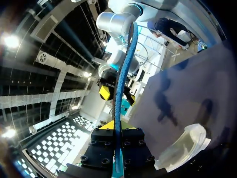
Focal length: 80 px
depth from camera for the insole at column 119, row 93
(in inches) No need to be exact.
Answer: 3 in
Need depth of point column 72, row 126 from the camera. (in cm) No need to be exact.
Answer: 661 cm
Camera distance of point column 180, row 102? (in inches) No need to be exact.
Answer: 11 in
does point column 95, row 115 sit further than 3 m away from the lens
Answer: Yes
